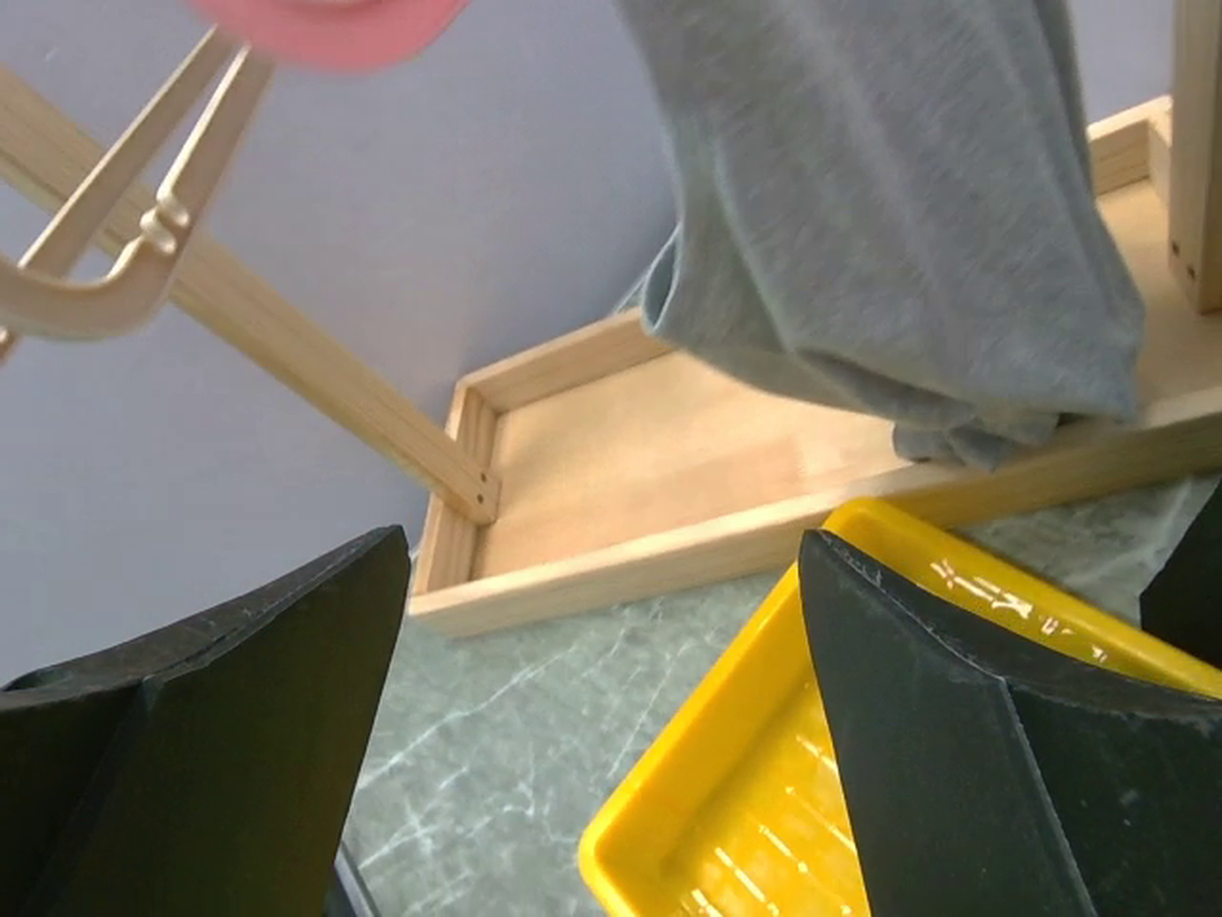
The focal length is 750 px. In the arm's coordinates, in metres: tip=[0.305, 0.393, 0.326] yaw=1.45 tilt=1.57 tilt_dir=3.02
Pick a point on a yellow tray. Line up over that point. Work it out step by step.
Yellow tray: pixel (728, 822)
Where the gripper would land: (942, 858)
Error right in the image ~ -0.106 m
Error up in the image ~ 0.028 m
Image right, in the arm's axes = (cos(yaw), sin(yaw)) = (cos(1.45), sin(1.45)) = (0.121, 0.993)
Image up, in the arm's axes = (-sin(yaw), cos(yaw)) = (-0.993, 0.121)
Move = error right * image right + error up * image up = -0.106 * (0.121, 0.993) + 0.028 * (-0.993, 0.121) = (-0.041, -0.102) m
New position = tip + move = (0.305, 0.393) + (-0.041, -0.102) = (0.264, 0.291) m
Length of the move = sqrt((-0.041)**2 + (-0.102)**2) = 0.110 m
Lined up already (within 0.02 m)? 0.110 >= 0.02, so no
